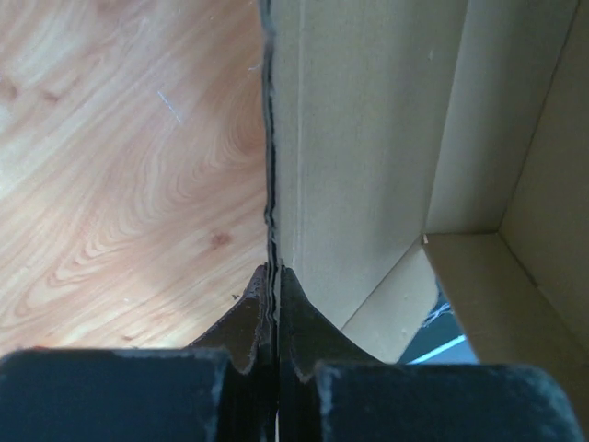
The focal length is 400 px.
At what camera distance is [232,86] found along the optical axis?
23.6cm

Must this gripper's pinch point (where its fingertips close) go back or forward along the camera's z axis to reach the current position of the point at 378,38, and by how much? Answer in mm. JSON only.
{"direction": "forward", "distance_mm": 61}

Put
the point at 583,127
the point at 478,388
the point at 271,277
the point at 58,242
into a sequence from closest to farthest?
1. the point at 478,388
2. the point at 271,277
3. the point at 583,127
4. the point at 58,242

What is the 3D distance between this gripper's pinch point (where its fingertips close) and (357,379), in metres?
0.117

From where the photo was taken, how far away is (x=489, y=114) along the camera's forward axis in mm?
247

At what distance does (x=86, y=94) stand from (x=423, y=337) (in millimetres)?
349

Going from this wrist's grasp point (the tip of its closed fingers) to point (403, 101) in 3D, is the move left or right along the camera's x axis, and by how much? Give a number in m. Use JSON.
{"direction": "right", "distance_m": 0.071}

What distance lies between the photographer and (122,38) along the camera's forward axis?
0.211 metres

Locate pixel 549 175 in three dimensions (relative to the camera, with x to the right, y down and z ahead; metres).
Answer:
(0.146, -0.026, 0.232)

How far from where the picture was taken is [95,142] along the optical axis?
24.0 centimetres

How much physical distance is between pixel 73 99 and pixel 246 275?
0.174 metres

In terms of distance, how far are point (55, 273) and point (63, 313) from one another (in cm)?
4.2

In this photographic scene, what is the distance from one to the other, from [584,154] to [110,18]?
25.4 centimetres

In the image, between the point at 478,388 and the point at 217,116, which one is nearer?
the point at 478,388

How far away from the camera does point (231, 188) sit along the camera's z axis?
274 millimetres

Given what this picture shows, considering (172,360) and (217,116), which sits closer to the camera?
(172,360)

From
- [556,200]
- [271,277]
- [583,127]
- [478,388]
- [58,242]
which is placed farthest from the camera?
[58,242]

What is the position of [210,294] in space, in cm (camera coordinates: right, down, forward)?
(-7.0, 6.1, 32.6)

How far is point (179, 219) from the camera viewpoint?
281 mm

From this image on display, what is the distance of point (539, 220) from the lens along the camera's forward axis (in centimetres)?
24.4

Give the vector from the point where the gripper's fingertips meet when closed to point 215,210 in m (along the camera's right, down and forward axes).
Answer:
(-0.049, -0.026, 0.133)

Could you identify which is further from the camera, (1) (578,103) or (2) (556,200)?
(2) (556,200)

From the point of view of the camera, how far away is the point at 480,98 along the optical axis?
0.243m

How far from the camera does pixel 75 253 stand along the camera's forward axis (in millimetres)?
281

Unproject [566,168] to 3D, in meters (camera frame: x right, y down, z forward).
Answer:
(0.146, -0.028, 0.218)

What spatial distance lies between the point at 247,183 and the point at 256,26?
9.9 cm

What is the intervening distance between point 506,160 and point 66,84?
271 mm
